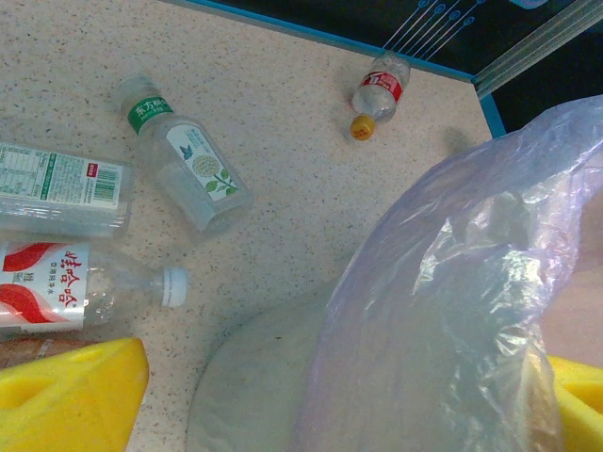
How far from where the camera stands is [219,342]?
332 millimetres

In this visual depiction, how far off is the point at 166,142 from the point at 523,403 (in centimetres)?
30.8

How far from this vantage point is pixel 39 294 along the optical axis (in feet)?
0.749

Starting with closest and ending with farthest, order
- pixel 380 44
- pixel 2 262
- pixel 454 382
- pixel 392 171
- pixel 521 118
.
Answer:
pixel 454 382 < pixel 2 262 < pixel 392 171 < pixel 380 44 < pixel 521 118

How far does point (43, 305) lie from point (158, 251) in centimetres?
11.1

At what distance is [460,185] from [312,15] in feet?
1.716

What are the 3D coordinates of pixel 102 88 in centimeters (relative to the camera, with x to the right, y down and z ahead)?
(-19.5, -13.4, 35.5)

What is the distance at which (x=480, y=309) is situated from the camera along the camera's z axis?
0.074m

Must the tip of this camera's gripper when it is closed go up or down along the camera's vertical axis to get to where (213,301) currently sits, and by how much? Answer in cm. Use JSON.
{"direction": "down", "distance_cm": 3.7}

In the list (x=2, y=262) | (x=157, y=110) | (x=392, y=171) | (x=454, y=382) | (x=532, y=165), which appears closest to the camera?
(x=454, y=382)

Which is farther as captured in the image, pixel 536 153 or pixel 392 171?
pixel 392 171

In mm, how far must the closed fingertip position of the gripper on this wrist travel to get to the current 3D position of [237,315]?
267

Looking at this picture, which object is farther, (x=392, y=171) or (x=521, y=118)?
(x=521, y=118)

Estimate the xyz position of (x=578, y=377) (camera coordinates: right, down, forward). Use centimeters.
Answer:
(5.3, 2.9, 7.0)

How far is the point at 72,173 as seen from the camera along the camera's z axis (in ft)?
0.855

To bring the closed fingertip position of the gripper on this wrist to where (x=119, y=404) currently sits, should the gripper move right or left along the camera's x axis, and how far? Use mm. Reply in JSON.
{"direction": "left", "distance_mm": 42}

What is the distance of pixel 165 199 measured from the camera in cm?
35.0

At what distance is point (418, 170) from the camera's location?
55.4cm

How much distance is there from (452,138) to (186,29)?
1.480 ft

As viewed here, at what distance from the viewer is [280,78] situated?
47.5 centimetres

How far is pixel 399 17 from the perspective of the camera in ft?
1.876

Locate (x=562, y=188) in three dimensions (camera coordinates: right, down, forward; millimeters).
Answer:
(62, -9, 85)

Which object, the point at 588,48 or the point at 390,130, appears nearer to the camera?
the point at 390,130

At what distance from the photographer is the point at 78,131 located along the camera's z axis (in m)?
0.331

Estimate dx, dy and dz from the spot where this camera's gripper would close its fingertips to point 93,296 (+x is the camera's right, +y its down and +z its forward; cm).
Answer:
(-14.2, 1.4, 15.4)

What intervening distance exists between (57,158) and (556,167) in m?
0.294

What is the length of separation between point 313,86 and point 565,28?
49.0 centimetres
